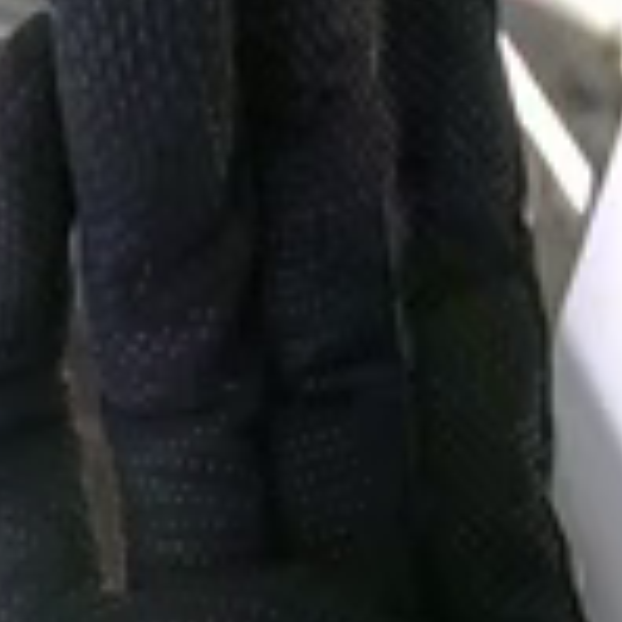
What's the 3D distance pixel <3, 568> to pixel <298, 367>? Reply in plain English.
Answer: About 1.8 in.
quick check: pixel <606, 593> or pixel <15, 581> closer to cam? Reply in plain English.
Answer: That's pixel <15, 581>.
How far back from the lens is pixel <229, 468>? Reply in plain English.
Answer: 3.6 in.
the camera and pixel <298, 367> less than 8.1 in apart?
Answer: Yes.
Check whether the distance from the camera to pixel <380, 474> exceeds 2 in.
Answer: Yes.
